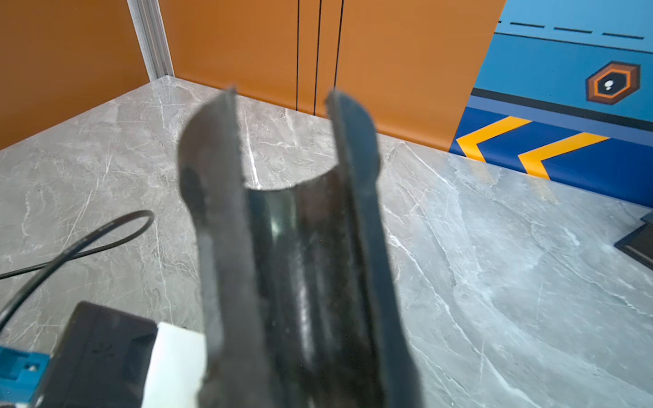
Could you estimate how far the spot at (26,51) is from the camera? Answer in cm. 43.2 centimeters from the camera.
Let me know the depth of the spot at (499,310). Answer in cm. Roughly 29.0 centimeters from the viewpoint.
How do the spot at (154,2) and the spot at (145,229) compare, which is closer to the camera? It's the spot at (145,229).
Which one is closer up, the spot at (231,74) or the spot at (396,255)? The spot at (396,255) is the nearer one.
